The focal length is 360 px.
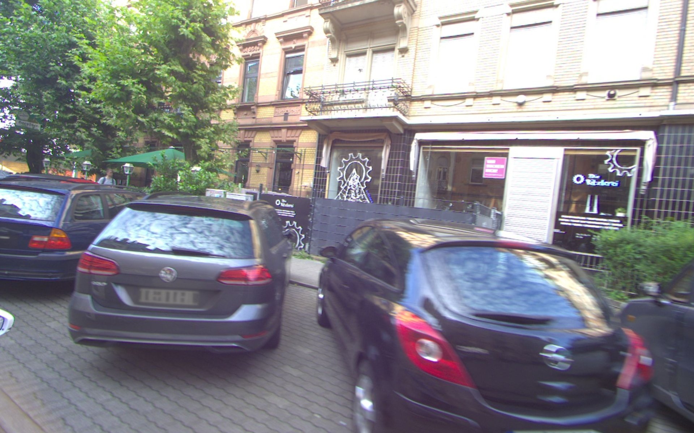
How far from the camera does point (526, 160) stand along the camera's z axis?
33.1 ft

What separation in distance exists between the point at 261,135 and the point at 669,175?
44.2 feet

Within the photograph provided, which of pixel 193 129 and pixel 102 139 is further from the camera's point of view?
pixel 102 139

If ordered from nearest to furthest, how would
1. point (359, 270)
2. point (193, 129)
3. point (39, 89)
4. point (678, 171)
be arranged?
point (359, 270) < point (678, 171) < point (193, 129) < point (39, 89)

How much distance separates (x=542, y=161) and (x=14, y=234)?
36.2 feet

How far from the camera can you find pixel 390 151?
12.0m

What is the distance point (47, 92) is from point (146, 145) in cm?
585

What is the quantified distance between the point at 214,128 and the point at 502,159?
10369 mm

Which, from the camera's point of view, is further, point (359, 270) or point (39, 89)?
point (39, 89)

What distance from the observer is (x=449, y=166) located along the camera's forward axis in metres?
14.6

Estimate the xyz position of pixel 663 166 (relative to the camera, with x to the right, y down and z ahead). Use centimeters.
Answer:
(745, -136, 845)

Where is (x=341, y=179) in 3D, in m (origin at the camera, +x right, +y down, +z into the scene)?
(-0.29, -1.85, 14.69)

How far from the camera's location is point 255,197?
33.6 feet

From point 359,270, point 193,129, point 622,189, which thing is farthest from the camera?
point 622,189

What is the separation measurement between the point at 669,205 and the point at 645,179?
2.49 feet

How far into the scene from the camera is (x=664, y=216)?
8.43 meters

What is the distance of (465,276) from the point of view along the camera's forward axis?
296 centimetres

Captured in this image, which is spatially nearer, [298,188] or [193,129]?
[193,129]

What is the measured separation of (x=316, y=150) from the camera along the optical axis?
13765 mm

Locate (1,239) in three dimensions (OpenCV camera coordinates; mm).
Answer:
(-3911, 138, 4015)

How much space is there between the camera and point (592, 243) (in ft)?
30.3

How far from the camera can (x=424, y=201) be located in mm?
12016

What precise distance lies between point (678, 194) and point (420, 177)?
6.39 meters
